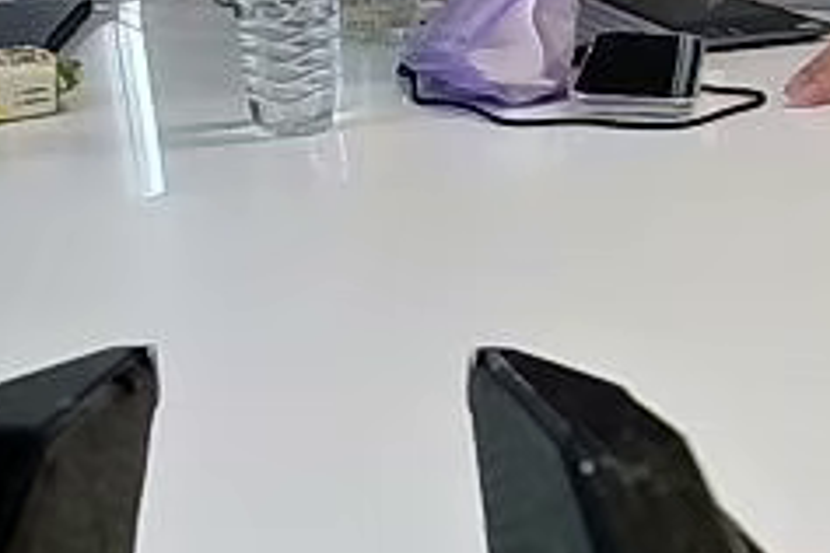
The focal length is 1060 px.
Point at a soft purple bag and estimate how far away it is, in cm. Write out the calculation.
Location: (502, 36)
Edge pixels: (436, 18), (575, 32)
Size in the image = sqrt((575 - 436)^2 + (32 - 18)^2) = 140 px
Physical size ≈ 9.2 cm
Distance from the camera = focal length * physical size / size in the image = 1060 * 9.2 / 140 = 69.7 cm
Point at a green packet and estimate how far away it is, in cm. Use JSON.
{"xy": [12, 82], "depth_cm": 72.3}
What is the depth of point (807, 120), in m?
0.592
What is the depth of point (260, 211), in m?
0.533
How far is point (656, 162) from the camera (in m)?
0.552
